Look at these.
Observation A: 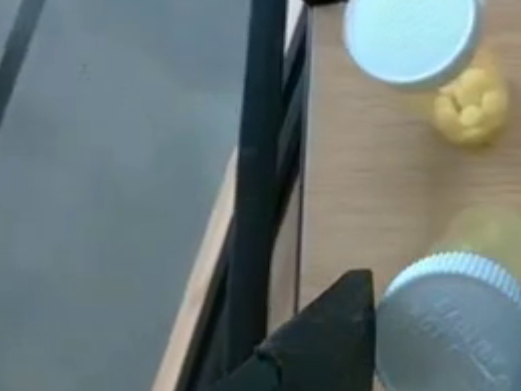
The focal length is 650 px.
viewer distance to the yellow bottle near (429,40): 4.7 inches
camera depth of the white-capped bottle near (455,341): 3.6 inches
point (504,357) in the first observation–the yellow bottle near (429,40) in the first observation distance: 2.4 inches
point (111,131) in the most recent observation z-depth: 62.6 inches
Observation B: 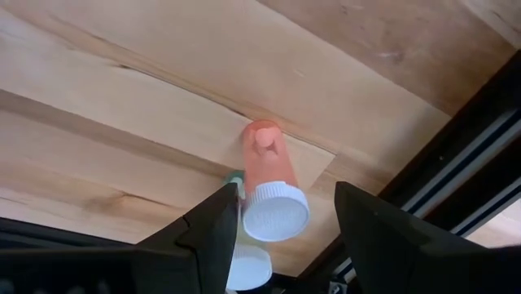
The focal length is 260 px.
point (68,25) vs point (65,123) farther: point (65,123)
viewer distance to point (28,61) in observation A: 69.0 inches
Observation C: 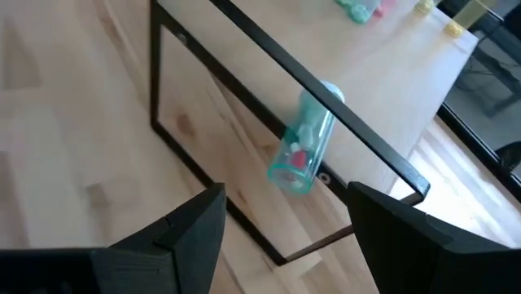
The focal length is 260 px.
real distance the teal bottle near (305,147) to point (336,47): 5.4 inches
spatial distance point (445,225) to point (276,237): 8.7 inches
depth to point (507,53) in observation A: 6.4 inches
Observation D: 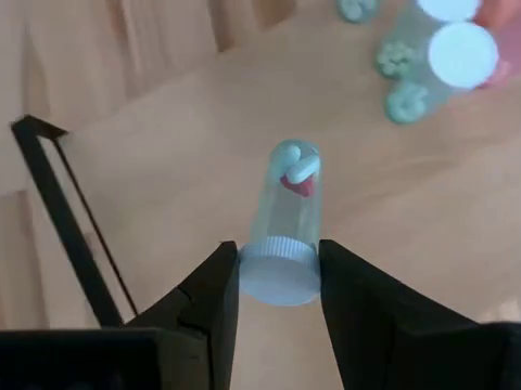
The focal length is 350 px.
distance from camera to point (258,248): 4.0 inches
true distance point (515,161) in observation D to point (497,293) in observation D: 2.9 inches
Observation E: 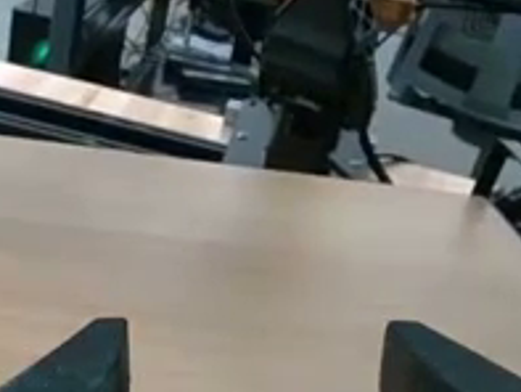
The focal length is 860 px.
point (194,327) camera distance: 11.7 inches
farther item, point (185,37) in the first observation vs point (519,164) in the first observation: point (185,37) in the first observation
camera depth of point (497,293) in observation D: 7.5 inches
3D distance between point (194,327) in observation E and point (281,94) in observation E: 16.1 inches
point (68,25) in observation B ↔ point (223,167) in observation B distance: 3.9 inches
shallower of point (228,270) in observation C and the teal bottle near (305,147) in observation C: the teal bottle near (305,147) in observation C
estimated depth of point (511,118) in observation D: 7.8 inches
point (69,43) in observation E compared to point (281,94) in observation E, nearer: point (281,94) in observation E
